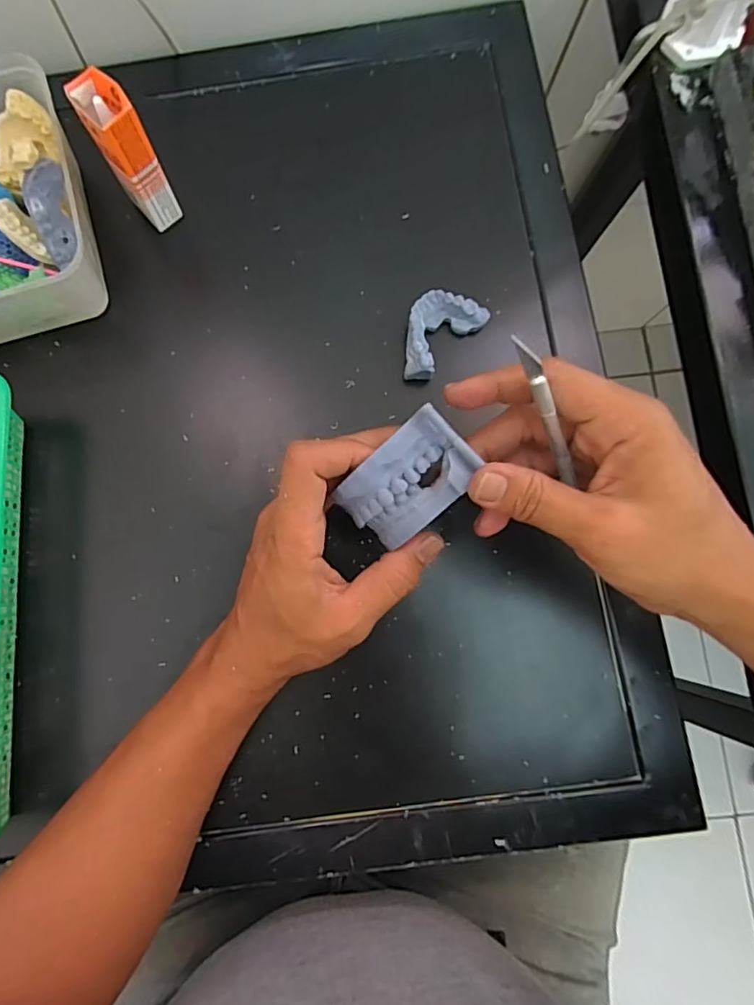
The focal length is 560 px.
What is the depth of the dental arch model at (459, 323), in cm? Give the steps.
Endpoints: (403, 378), (479, 304)
Real span ≈ 7.4 cm
Apparent span = sqrt((479 - 403)^2 + (378 - 304)^2) = 106 px
Distance = focal length * real span / apparent span = 560 * 7.4 / 106 = 39.1 cm
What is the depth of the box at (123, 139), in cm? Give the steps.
Endpoints: (82, 71), (174, 224)
Real span ≈ 12.0 cm
Apparent span = sqrt((174 - 82)^2 + (224 - 71)^2) = 179 px
Distance = focal length * real span / apparent span = 560 * 12.0 / 179 = 37.5 cm
